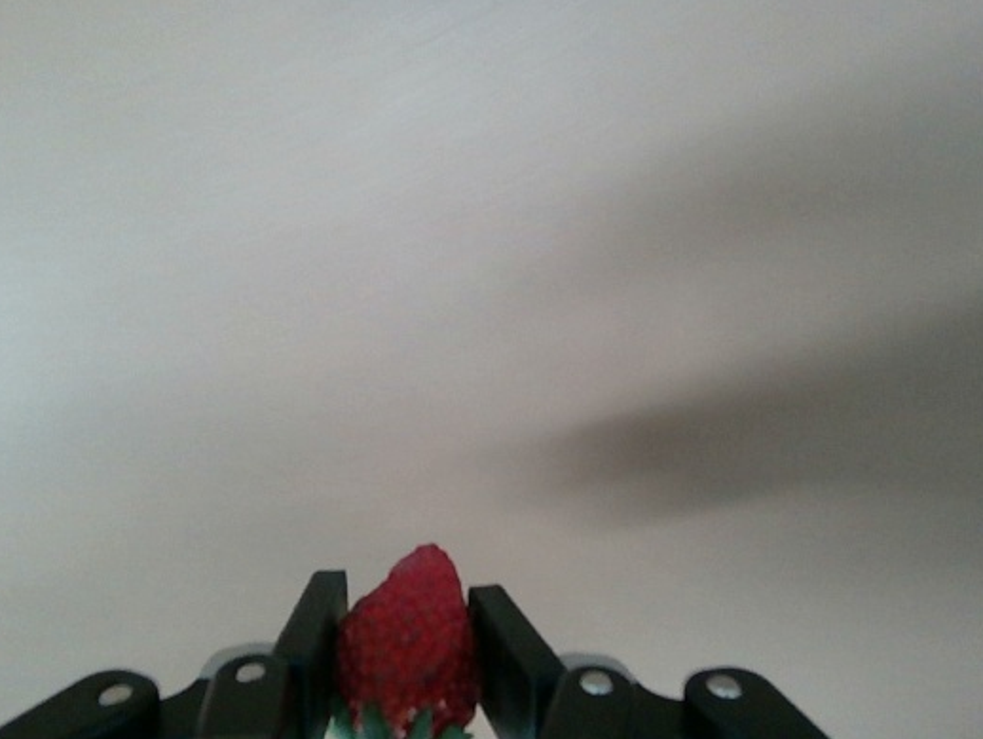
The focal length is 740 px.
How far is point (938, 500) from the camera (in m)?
0.22
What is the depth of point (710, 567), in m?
0.24
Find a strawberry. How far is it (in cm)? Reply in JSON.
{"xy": [405, 654], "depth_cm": 13.0}
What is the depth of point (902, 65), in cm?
18.9
